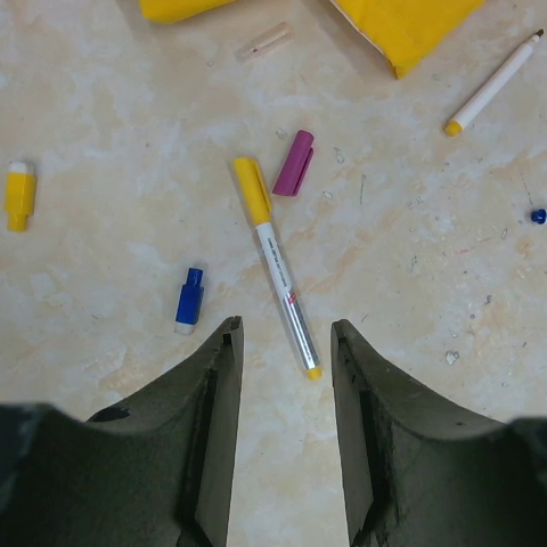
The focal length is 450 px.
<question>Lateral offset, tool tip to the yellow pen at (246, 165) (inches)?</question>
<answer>1.0 in left</answer>
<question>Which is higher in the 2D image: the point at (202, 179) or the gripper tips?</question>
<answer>the point at (202, 179)</answer>
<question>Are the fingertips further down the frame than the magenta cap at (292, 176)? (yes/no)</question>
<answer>yes</answer>
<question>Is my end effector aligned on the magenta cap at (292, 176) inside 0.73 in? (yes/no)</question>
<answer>no</answer>
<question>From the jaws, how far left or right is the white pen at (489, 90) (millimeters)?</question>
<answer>122 mm right</answer>
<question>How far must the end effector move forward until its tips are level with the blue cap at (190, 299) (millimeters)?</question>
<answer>77 mm</answer>
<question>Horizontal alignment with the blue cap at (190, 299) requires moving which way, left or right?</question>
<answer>left</answer>
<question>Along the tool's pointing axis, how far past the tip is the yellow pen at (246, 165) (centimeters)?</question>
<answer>13.9 cm</answer>
